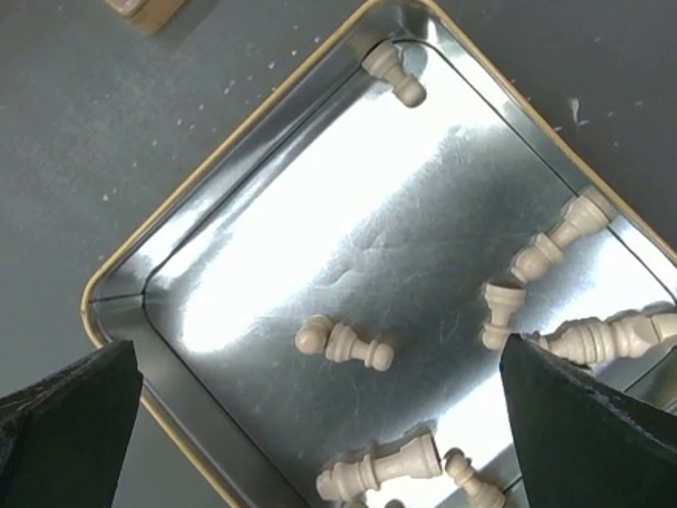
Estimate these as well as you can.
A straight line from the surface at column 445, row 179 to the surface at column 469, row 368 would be 3.3in long.
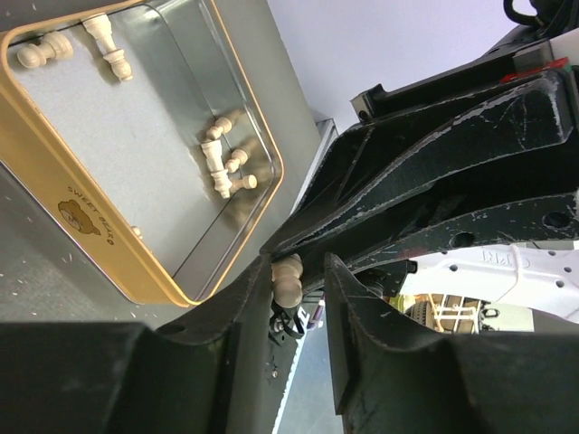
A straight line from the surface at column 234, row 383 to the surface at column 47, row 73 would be 9.2in long.
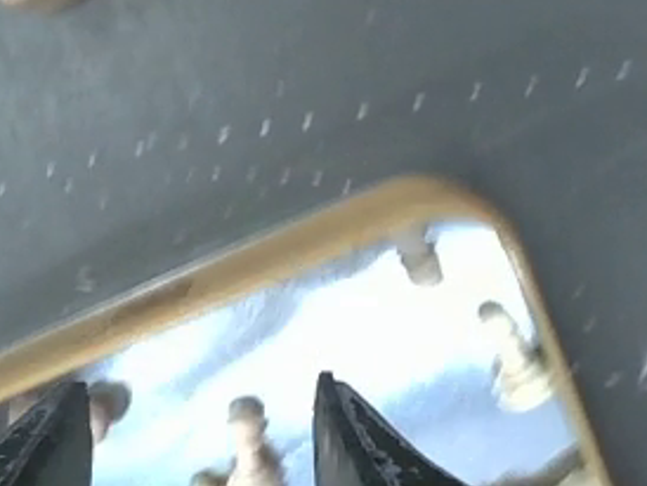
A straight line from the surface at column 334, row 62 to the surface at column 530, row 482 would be 5.3in long.
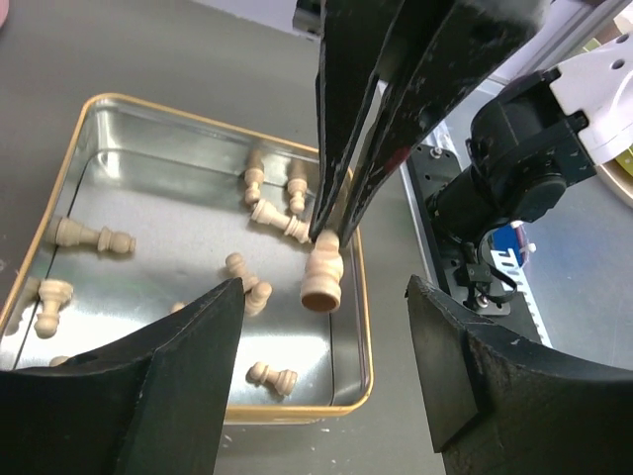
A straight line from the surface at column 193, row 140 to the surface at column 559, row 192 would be 10.6in long.
